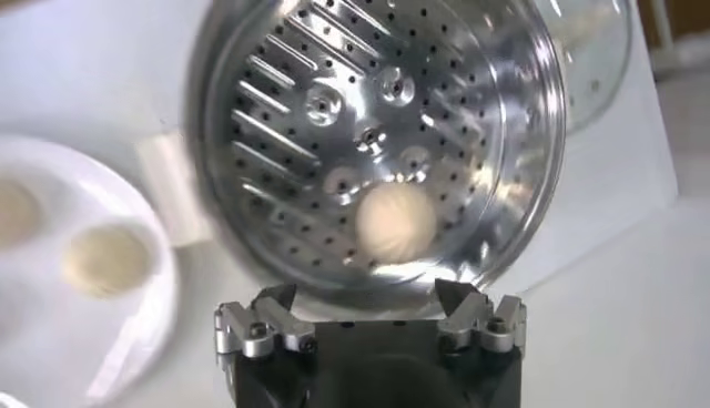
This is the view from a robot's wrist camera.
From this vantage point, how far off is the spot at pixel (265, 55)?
About 0.309 m.
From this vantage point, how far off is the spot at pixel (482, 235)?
About 0.342 m.
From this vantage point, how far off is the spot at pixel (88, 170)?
About 0.398 m.
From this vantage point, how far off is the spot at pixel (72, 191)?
About 0.406 m.
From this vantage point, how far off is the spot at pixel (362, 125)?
About 0.338 m.
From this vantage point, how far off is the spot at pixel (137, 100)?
About 0.420 m.
